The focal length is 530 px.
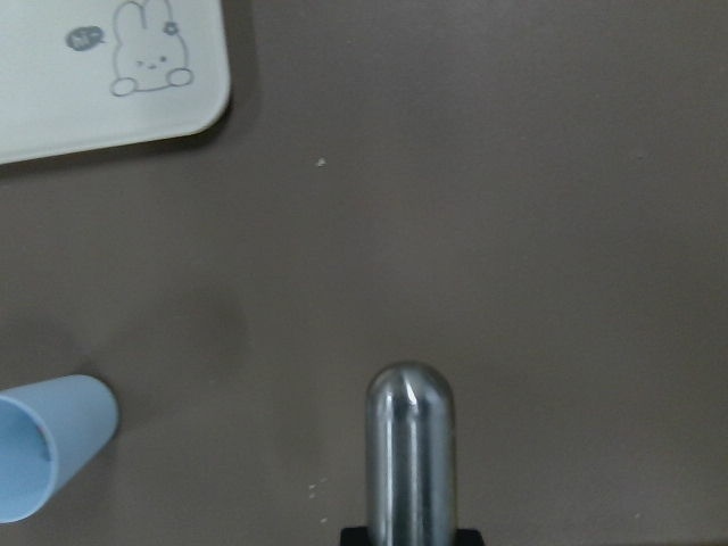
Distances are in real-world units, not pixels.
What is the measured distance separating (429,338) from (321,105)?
0.172 meters

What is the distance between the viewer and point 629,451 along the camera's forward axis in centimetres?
34.4

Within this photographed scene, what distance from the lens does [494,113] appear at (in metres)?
0.338

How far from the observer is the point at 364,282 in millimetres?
355

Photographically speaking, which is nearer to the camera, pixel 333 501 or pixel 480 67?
pixel 480 67

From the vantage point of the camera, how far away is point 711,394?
33.6 cm

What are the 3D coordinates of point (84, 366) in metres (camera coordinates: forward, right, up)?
(0.383, -0.205, -0.070)

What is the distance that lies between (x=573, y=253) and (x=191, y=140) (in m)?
0.266

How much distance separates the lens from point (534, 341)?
0.346 metres

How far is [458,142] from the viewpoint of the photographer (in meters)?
0.342

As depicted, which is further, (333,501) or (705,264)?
(333,501)

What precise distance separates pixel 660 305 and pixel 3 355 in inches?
18.21

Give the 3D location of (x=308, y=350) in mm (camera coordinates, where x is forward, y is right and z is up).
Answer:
(364, -39, -55)

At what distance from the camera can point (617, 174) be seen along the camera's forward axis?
33.2 cm

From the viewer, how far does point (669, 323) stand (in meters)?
0.335

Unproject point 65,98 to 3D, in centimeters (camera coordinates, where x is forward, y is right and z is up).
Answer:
(36.9, -21.1, 12.2)

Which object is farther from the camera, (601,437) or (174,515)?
(174,515)

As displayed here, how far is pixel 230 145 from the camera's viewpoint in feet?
1.178

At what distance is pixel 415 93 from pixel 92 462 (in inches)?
13.82

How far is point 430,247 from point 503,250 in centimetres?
4.7

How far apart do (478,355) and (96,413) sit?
263mm
